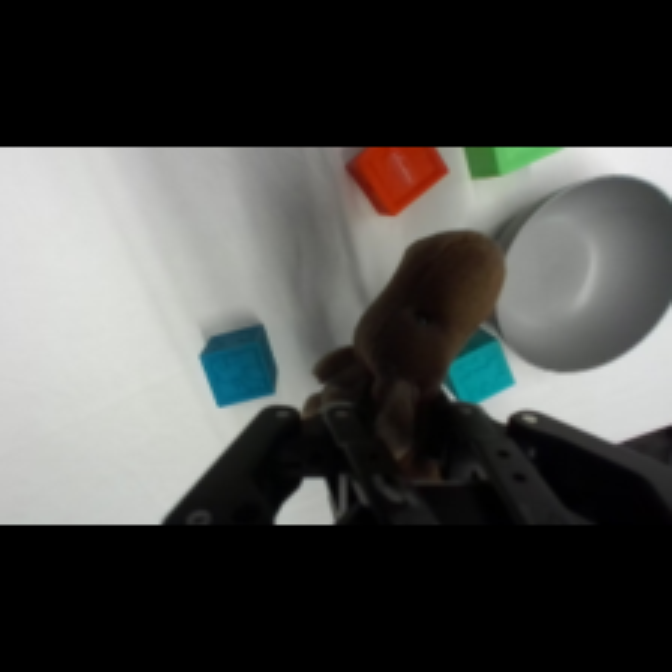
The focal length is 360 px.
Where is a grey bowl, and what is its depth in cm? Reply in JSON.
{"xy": [589, 280], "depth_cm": 37.5}
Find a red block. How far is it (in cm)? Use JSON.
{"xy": [394, 178], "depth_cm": 28.6}
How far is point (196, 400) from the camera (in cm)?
39.2
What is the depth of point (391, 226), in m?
0.348
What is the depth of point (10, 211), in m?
0.313
